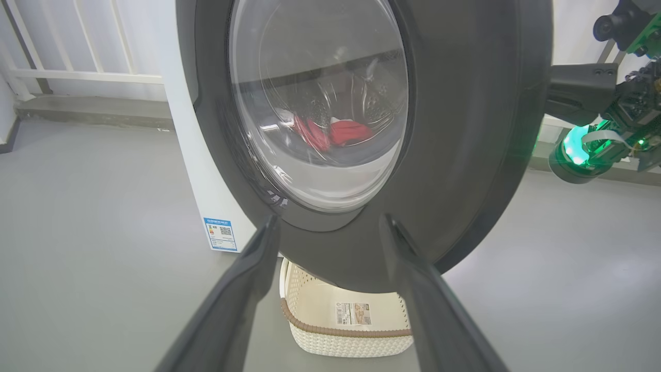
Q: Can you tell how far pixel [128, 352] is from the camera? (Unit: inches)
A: Roughly 18.2 inches.
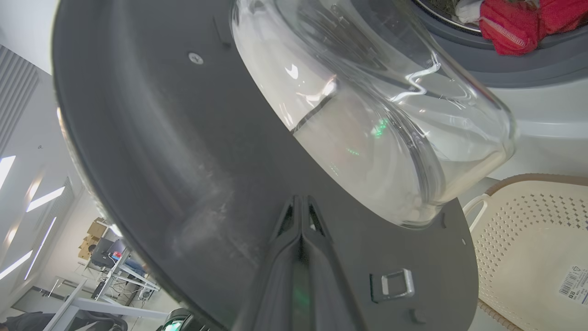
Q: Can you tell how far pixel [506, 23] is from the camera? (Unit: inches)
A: Roughly 11.6 inches.
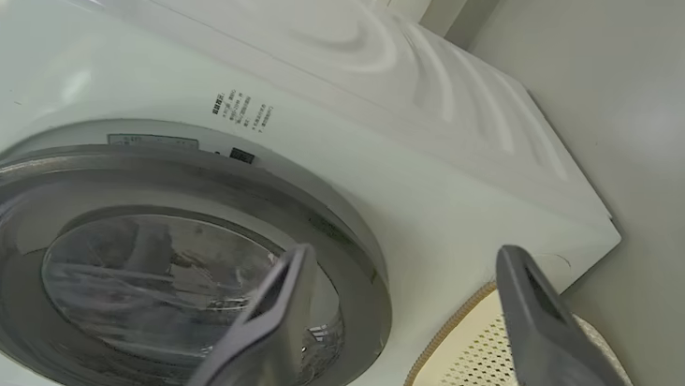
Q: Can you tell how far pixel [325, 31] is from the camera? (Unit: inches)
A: Roughly 20.2 inches.
